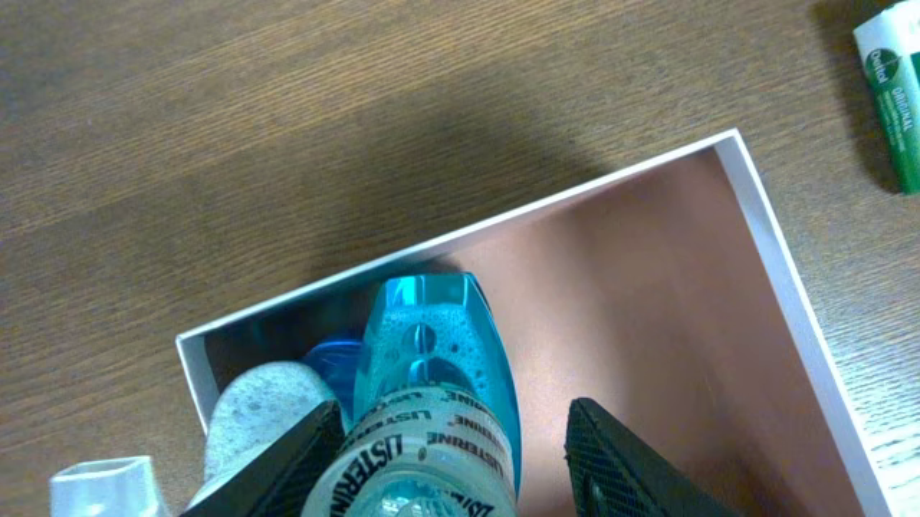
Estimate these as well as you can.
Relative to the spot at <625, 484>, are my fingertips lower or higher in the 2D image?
Higher
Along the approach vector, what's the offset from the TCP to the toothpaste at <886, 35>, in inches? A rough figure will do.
7 in
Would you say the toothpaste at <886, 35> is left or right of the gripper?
Right
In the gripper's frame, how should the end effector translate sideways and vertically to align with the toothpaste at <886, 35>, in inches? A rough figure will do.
Right: 8 in and up: 3 in
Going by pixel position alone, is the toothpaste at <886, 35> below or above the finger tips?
Above
